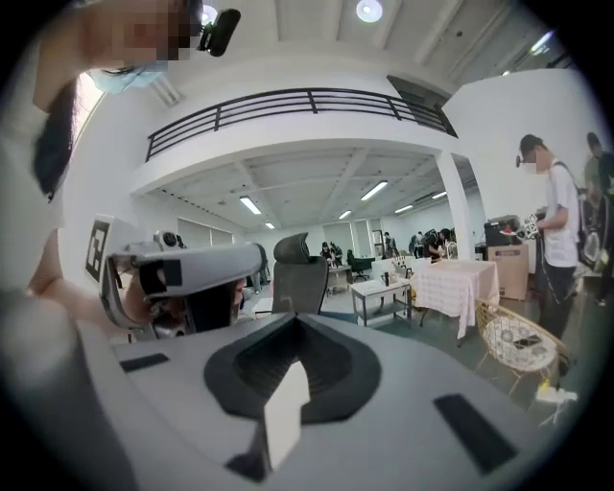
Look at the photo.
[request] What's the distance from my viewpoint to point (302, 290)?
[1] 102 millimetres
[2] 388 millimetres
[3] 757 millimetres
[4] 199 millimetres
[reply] 3
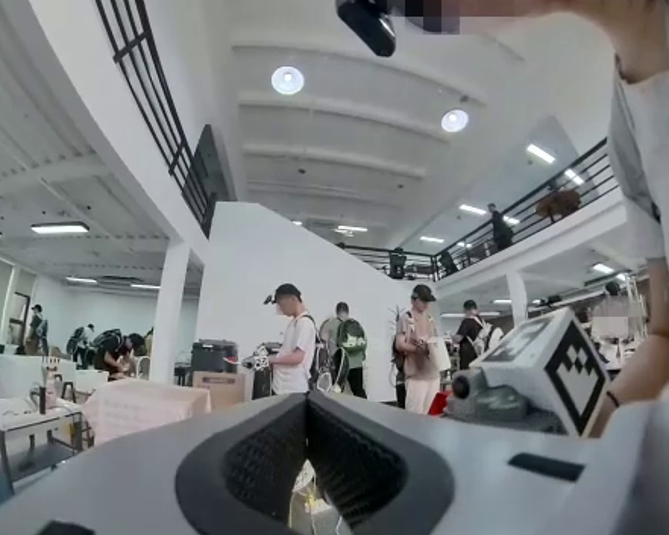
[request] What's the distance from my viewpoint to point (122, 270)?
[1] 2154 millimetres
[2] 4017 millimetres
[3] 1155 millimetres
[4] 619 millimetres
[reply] 2
